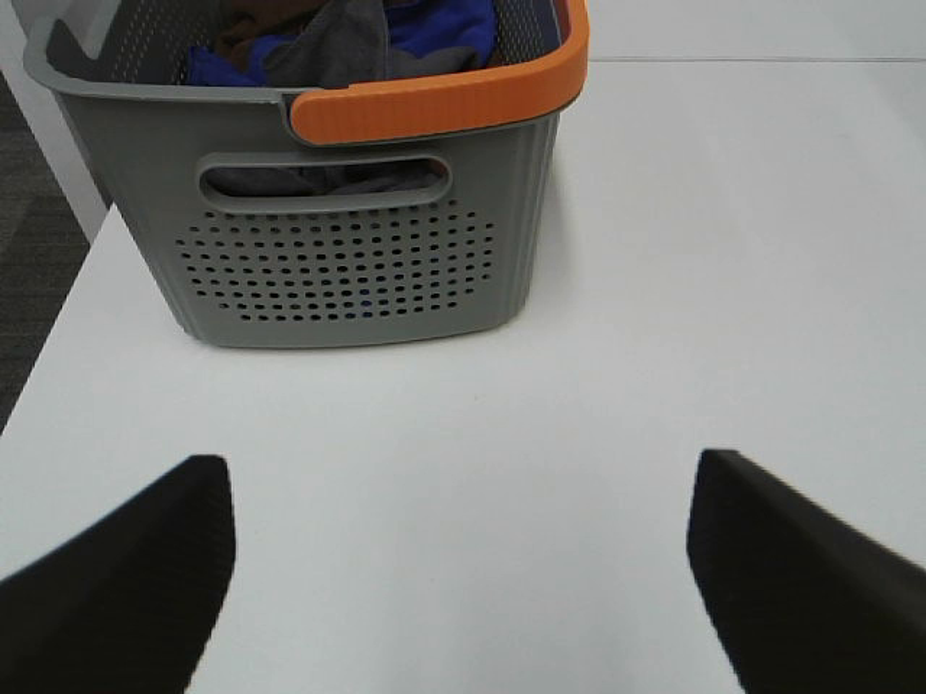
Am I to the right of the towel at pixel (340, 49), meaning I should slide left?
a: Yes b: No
a
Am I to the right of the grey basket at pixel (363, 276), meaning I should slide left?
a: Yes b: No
a
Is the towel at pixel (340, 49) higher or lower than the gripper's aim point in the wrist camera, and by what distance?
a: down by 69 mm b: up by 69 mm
b
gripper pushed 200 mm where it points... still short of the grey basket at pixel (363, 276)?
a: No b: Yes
b
